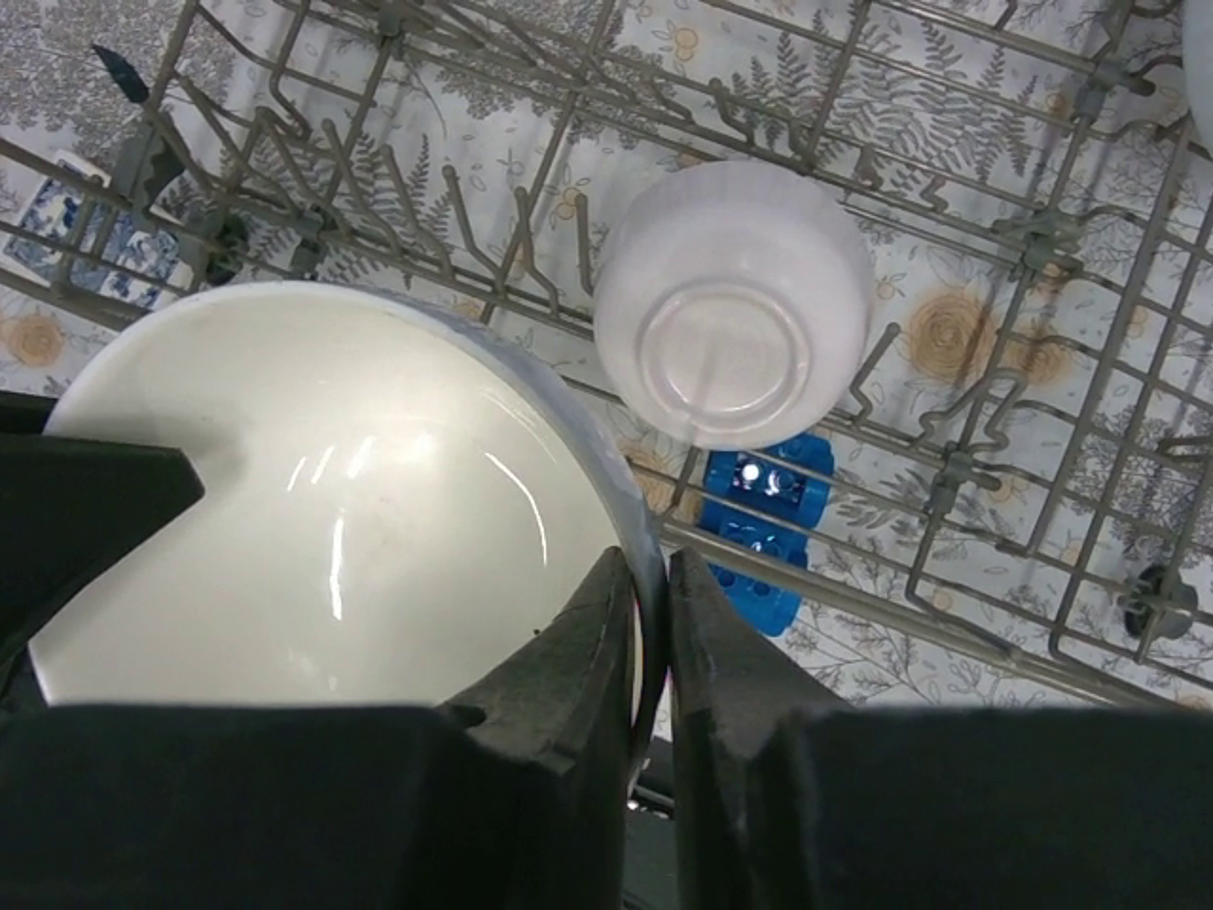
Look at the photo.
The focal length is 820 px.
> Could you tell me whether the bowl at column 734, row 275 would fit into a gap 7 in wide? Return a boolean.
True
